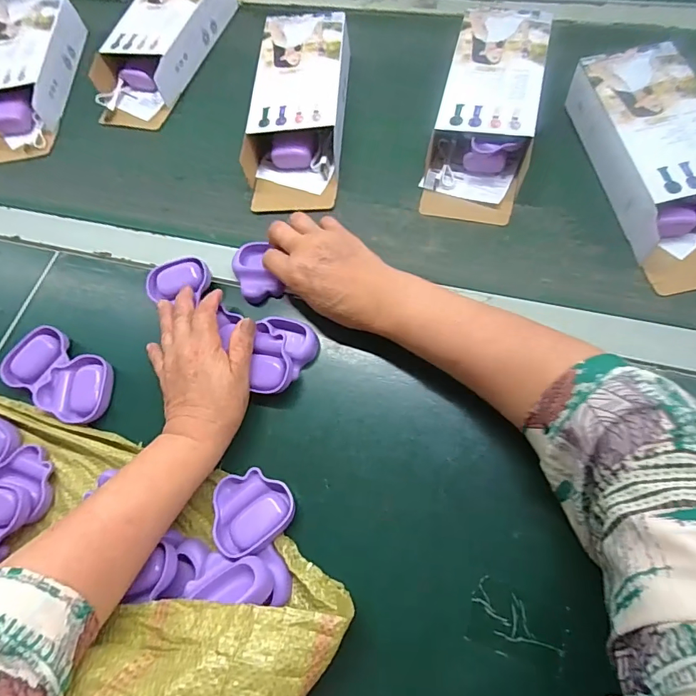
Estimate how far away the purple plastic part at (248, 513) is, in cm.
35.6
